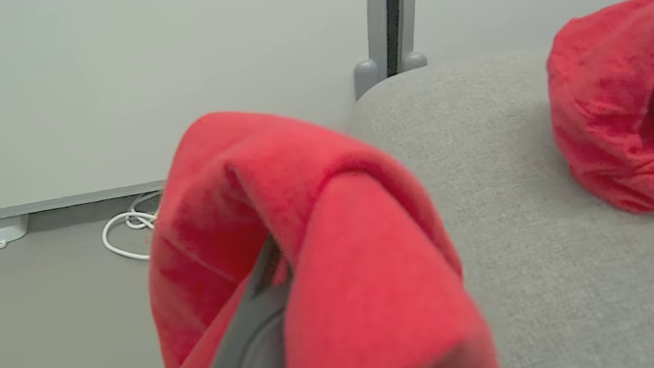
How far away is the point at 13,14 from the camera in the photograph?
0.632 m

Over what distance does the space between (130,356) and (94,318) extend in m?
0.105

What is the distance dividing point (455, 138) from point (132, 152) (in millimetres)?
601

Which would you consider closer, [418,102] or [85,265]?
[418,102]

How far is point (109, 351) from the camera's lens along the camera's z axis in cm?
65.2

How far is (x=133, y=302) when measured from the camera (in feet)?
2.364

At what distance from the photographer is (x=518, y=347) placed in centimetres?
22.9

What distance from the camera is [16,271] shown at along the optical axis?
2.606 ft

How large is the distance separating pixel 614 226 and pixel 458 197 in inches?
3.58

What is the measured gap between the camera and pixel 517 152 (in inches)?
13.17

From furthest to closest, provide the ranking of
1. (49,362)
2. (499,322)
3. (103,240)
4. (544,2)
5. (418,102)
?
(103,240) → (544,2) → (49,362) → (418,102) → (499,322)

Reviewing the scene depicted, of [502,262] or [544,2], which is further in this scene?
[544,2]

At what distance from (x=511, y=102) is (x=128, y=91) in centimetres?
57.2

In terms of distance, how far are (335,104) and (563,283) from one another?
59.7cm

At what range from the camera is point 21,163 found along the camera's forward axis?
0.768 metres

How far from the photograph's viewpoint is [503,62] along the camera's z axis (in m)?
0.457

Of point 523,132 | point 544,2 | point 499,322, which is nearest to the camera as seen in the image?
point 499,322

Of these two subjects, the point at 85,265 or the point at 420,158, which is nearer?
the point at 420,158

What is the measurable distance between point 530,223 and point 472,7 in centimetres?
55.0

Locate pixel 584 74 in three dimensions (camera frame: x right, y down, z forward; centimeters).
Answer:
(13.8, -5.9, 25.9)

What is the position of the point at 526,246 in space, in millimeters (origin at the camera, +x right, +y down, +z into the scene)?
(113, 35, 271)

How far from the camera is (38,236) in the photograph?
2.836 ft

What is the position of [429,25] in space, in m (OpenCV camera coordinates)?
(0.157, -0.245, 0.747)
